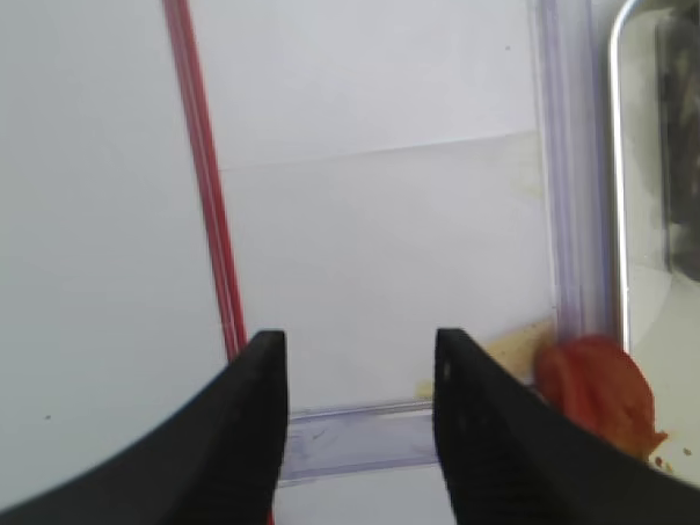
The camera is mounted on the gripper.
Q: Measure how much further back the spot at (x=604, y=223) is relative to the spot at (x=228, y=494). Use cm. A rough figure will do.
A: 20
Q: At what distance from the camera does the spot at (x=9, y=228) appear (cm)? A rough figure will do.
A: 27
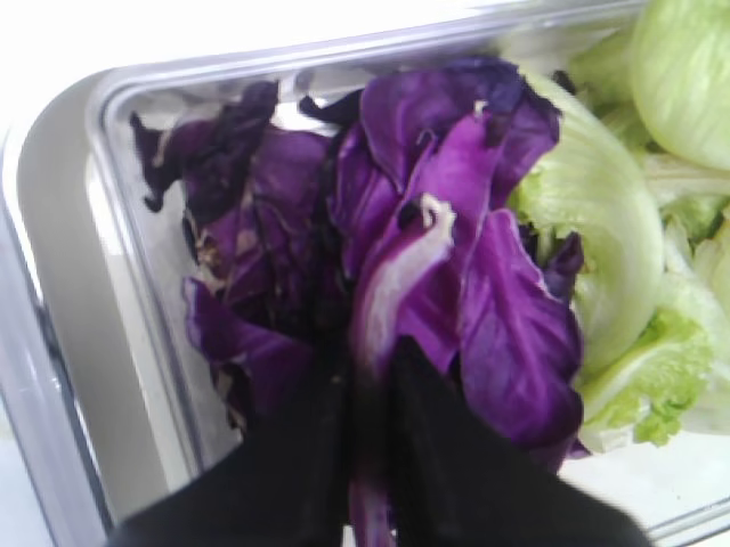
Q: Measure how much further back the spot at (x=639, y=378) is relative to the spot at (x=107, y=173). Use cm. A rough figure will do.
A: 6
Q: At what distance from the camera does the spot at (x=172, y=452) appear (cm)? A rough figure will do.
A: 16
